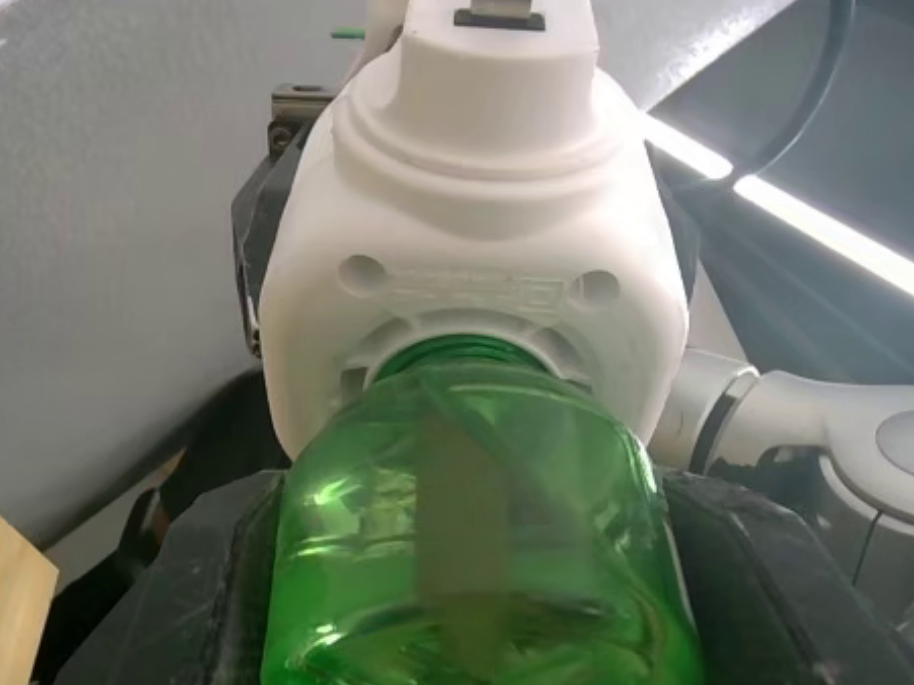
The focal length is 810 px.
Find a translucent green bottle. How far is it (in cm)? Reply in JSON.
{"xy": [481, 621], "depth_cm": 6.8}
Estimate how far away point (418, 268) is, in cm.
9.1
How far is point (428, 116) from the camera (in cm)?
8.6
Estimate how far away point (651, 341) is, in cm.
9.7
